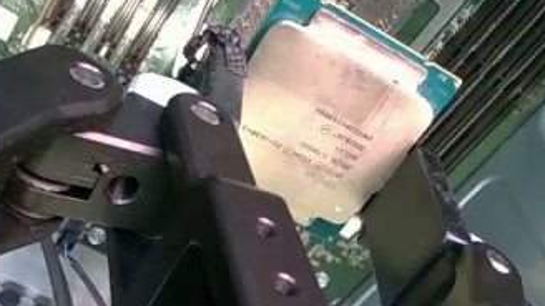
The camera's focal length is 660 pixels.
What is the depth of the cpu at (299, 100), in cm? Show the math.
True size ≈ 4.3 cm
Edge pixels: (246, 67), (399, 162)
Apparent size = √((399 - 246)² + (162 - 67)²) = 180 px
Depth = focal length · true size / apparent size = 660 · 4.3 / 180 = 15.8 cm
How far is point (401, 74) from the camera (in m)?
0.15
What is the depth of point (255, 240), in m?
0.09
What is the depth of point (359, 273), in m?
0.30
